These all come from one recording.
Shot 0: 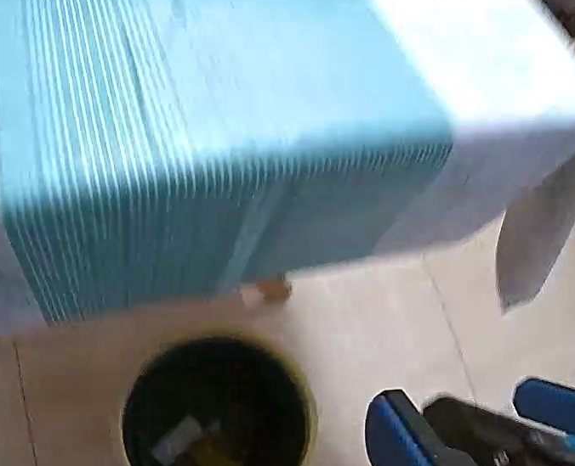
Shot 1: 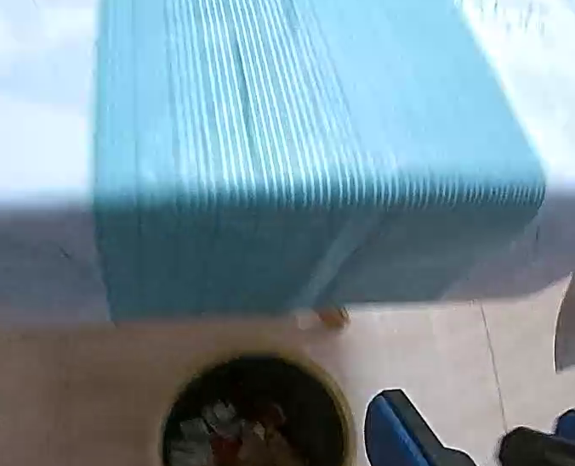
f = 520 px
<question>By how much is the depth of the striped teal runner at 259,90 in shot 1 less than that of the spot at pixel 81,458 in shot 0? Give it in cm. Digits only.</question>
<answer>46.1</answer>
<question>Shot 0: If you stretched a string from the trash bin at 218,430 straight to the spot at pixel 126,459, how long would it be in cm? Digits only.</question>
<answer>25.4</answer>
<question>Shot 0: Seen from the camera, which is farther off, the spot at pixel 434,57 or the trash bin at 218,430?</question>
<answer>trash bin at 218,430</answer>
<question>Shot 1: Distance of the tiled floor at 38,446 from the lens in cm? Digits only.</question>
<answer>69.1</answer>
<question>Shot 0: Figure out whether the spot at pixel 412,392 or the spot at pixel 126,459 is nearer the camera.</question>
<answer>spot at pixel 126,459</answer>
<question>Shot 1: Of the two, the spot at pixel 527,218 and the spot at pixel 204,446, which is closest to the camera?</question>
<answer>spot at pixel 527,218</answer>
